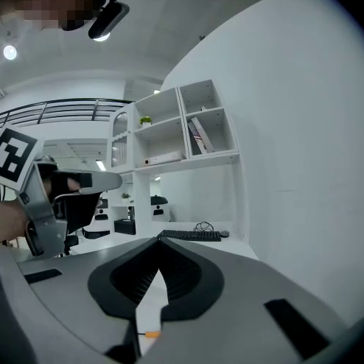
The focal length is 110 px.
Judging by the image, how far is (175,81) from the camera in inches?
51.16

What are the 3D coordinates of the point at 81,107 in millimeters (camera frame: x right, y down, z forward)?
(-1807, -1411, 1327)

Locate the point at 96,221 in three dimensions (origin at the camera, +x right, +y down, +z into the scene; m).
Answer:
(-0.915, 0.449, 0.963)

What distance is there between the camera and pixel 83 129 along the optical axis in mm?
1328

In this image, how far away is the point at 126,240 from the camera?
0.61m

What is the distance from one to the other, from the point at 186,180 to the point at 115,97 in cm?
224.8

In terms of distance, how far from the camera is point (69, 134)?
1202mm

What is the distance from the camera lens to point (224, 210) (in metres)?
0.94

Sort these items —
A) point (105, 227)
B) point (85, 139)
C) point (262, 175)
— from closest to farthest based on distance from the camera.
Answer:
point (262, 175) < point (105, 227) < point (85, 139)

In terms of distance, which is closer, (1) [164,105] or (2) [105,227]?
(1) [164,105]

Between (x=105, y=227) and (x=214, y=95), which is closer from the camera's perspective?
(x=214, y=95)

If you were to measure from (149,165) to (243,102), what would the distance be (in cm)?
82.3

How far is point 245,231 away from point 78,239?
1.92 m

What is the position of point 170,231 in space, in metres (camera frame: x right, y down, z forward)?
(-0.076, 0.361, 0.765)

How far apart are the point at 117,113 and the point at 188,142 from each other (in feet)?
2.23

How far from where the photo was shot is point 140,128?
699mm

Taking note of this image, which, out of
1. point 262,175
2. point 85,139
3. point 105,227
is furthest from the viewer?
point 85,139

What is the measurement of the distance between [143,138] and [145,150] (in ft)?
0.33

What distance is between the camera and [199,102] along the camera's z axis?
785 millimetres

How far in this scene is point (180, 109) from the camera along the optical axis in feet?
2.10

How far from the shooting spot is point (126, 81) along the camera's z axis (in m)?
1.84

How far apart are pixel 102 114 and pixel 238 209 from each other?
2.46 m

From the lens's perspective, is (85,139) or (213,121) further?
(85,139)
